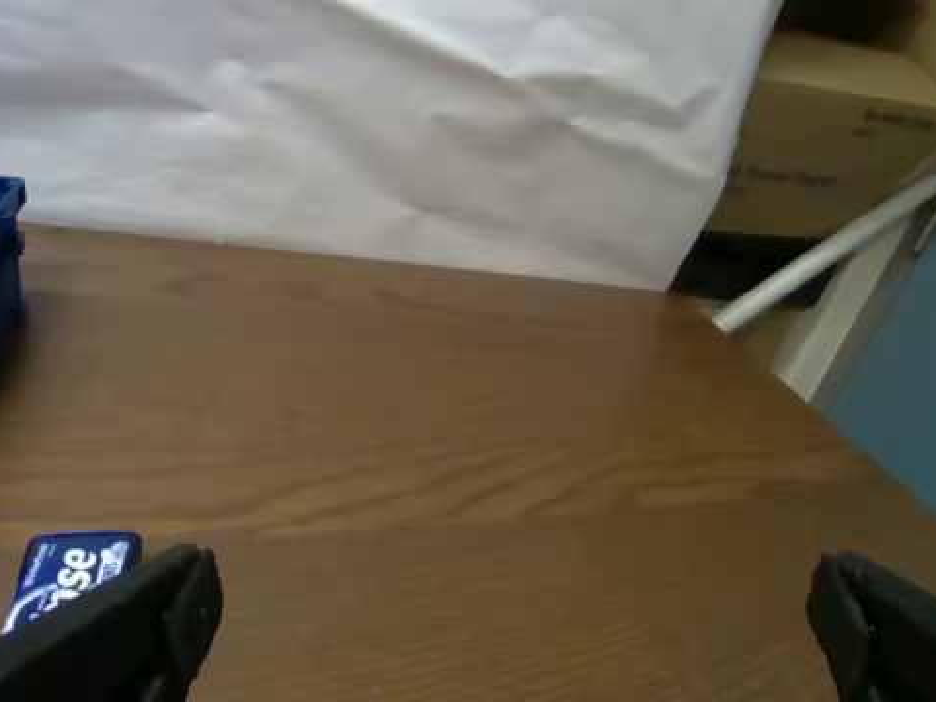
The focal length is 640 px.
Question: Quick one: fingertip distance to the blue packet @ <77, 558>?
Answer: 234 millimeters

